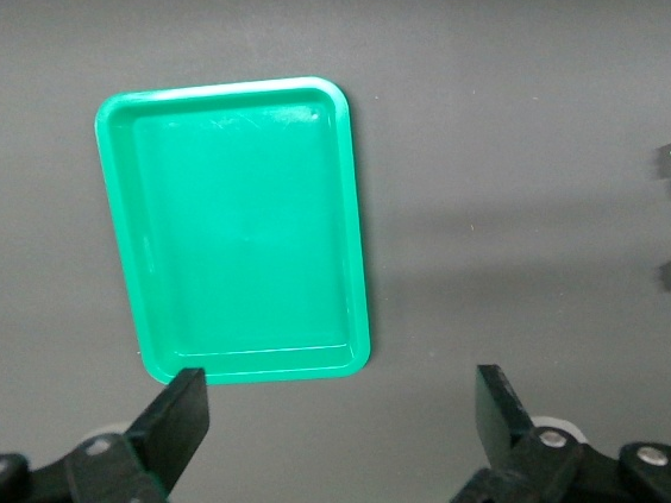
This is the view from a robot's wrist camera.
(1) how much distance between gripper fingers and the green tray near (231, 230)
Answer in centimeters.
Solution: Approx. 39.2 cm
